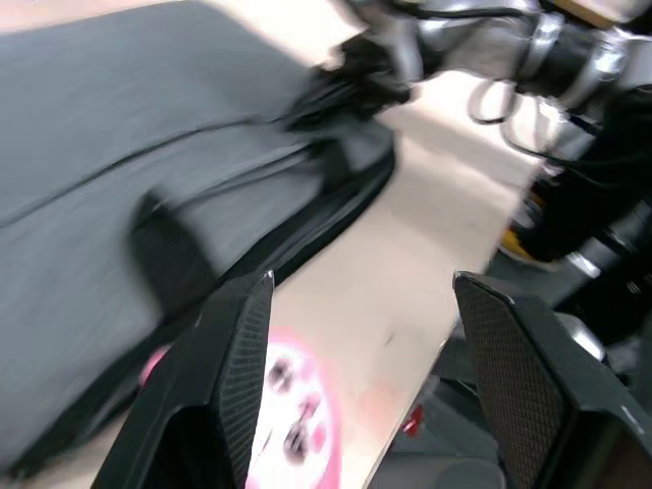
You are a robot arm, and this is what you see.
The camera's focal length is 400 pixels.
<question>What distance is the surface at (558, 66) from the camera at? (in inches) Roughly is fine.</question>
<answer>~12 inches</answer>
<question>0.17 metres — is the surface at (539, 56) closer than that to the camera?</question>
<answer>No</answer>
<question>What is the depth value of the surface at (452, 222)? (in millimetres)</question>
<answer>~325 millimetres</answer>
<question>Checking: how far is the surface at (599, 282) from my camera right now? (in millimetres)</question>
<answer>~888 millimetres</answer>
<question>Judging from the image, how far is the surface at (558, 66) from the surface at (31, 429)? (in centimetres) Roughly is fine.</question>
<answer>~41 centimetres</answer>
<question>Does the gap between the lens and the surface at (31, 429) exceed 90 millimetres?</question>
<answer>Yes</answer>
